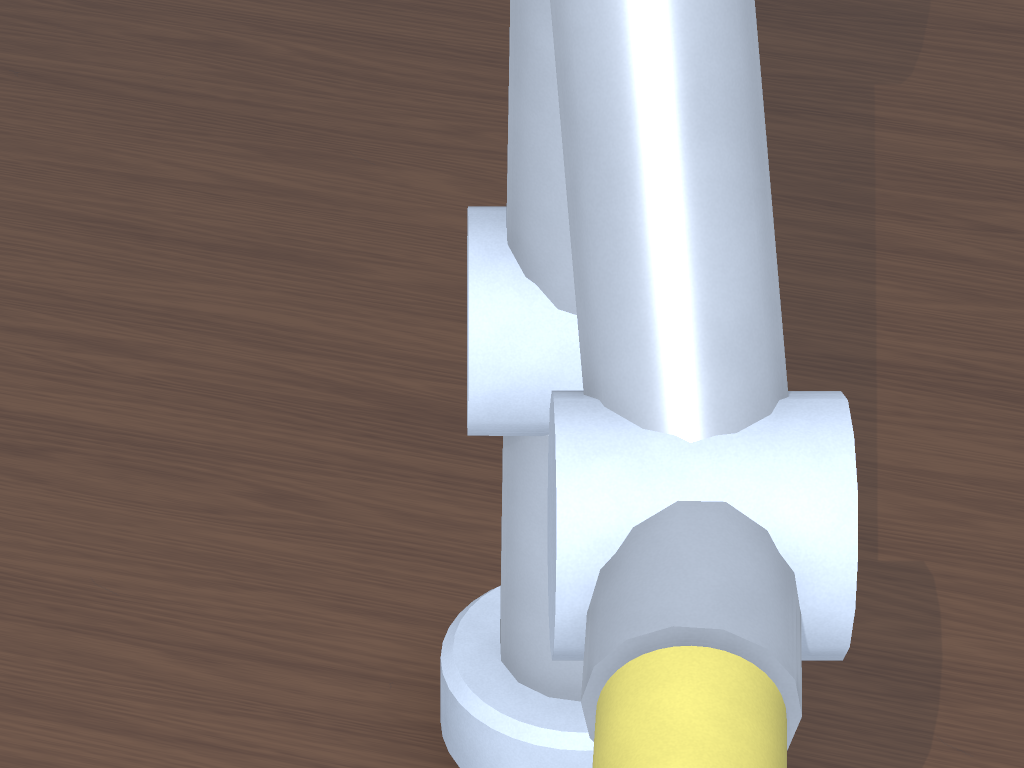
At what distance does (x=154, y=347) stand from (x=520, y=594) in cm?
28.5

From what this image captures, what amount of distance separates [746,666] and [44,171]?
2.191 ft

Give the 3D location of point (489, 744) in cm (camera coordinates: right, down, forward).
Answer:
(-0.7, 11.5, 107.5)

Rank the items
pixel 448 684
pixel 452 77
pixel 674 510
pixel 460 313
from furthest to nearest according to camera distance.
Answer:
pixel 452 77, pixel 460 313, pixel 448 684, pixel 674 510

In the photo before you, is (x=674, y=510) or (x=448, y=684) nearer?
(x=674, y=510)

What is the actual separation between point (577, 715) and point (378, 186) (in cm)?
38.2

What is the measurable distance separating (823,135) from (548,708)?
433mm

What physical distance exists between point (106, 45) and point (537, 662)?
514mm

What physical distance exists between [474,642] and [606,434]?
264 millimetres

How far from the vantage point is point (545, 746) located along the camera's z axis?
1.064 m

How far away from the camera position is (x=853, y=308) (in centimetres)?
132.5

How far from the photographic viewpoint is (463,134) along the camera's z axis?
1.429m

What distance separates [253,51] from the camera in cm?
148.5

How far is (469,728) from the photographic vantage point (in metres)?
1.080

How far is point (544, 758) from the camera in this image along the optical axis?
3.499 ft

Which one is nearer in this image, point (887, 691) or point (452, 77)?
point (887, 691)

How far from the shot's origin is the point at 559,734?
1064 millimetres

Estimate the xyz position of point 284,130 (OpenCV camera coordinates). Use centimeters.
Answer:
(-9.6, -10.7, 143.0)

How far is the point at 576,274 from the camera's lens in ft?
2.843

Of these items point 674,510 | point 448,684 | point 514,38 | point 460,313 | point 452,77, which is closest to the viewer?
point 674,510

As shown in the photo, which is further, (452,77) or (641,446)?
(452,77)

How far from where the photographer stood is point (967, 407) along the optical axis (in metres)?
1.271

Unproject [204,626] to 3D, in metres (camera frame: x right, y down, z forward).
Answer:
(-0.106, 0.083, 1.159)
